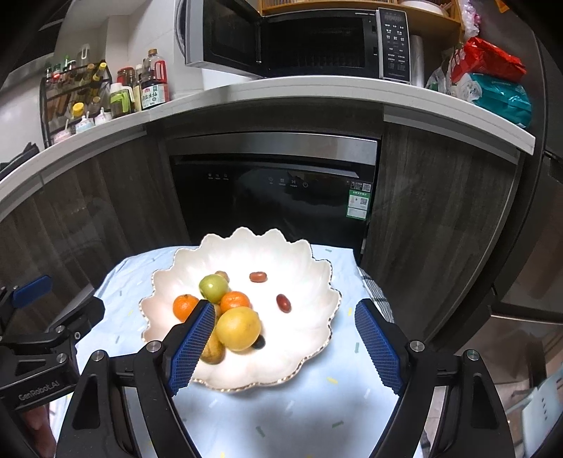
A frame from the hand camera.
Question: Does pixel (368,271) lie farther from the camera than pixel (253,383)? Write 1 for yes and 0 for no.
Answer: 1

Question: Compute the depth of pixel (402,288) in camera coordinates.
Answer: 51.0 centimetres.

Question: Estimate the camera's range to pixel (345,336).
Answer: 27.9 centimetres.

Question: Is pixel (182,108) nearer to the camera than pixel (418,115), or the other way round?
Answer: Pixel (418,115).

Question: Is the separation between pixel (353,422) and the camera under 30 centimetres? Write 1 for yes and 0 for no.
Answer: 1

